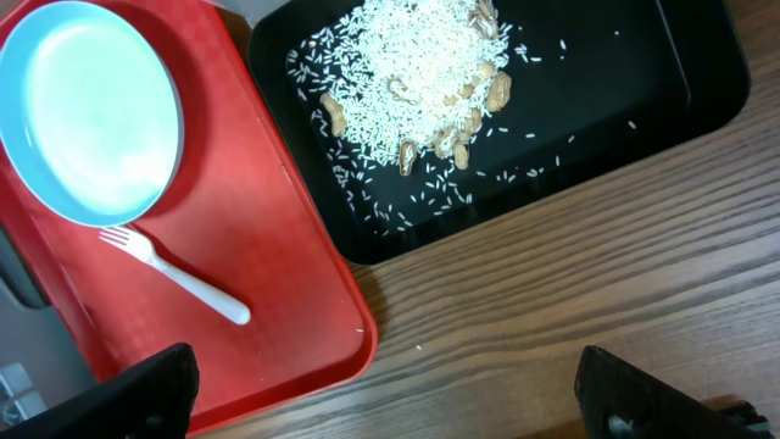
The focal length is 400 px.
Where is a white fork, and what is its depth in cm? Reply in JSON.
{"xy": [120, 237], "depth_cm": 36.6}
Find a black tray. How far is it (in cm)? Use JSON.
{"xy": [651, 71], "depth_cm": 26.0}
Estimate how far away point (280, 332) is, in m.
0.356
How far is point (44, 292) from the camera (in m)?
0.393
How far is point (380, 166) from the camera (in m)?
0.308
